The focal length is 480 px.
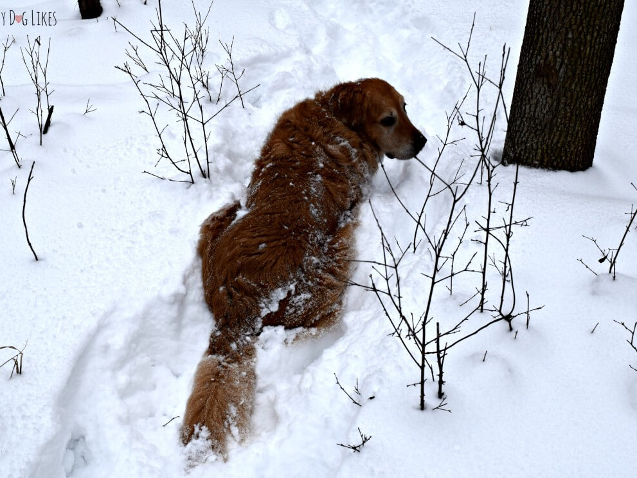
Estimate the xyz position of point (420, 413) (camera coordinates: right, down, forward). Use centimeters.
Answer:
(48, 82, 226)

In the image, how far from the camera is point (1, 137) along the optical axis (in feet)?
14.2

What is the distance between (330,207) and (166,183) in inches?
56.0

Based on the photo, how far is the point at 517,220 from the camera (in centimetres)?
342

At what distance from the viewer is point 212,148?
4452mm

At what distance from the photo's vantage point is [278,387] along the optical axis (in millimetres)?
2891

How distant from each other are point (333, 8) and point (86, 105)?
425 centimetres

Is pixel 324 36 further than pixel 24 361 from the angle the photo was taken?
Yes

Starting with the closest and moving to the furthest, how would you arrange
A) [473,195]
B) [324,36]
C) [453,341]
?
[453,341], [473,195], [324,36]

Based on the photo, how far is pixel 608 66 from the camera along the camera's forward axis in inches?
147

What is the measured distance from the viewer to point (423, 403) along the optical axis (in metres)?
2.24

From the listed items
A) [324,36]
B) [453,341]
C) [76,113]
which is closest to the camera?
[453,341]

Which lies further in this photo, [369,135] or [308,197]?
[369,135]

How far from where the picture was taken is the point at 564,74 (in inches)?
146

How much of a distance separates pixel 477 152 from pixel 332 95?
1459 mm

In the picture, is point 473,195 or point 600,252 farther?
point 473,195

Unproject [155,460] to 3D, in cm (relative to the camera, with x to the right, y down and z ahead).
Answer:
(-84, 115, 249)

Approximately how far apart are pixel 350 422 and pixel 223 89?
416 cm

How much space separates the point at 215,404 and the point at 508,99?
15.2 ft

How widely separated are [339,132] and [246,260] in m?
1.71

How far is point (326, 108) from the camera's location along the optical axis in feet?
14.4

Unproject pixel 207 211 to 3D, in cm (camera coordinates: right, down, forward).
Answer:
(-90, -22, 390)

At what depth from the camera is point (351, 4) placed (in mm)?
7395
